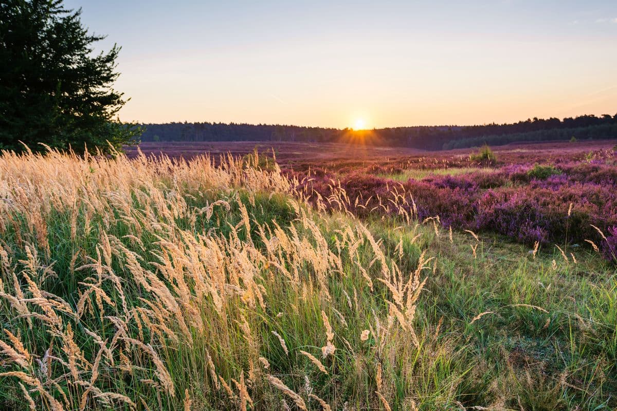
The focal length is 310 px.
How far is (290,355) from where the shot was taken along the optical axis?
218cm

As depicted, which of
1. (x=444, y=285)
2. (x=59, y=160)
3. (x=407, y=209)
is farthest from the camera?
(x=407, y=209)

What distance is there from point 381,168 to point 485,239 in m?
11.1

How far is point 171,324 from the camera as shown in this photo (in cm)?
214

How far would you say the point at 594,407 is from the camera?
6.41 feet

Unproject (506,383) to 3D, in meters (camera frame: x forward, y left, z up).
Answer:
(2.10, -1.36, -1.22)

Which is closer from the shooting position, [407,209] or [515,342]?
[515,342]

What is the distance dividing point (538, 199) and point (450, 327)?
5.96 metres

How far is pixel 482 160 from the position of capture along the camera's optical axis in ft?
58.2

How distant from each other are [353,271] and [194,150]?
58.5 meters

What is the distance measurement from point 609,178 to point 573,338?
9156 mm

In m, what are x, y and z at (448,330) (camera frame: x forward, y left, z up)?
(2.72, -1.24, -1.11)

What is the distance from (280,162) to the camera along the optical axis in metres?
31.6

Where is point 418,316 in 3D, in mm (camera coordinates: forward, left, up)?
(2699, -969, -983)

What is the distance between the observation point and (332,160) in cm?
3269

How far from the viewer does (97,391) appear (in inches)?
47.8

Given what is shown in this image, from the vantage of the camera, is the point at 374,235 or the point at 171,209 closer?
the point at 171,209

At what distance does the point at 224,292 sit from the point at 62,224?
2.67 m

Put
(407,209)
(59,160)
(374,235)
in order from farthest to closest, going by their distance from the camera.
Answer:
(407,209) > (59,160) > (374,235)

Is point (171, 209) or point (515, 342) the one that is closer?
point (515, 342)

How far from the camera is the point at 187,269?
8.91ft

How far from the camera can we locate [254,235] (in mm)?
4887

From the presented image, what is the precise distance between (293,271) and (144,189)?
4.21 meters
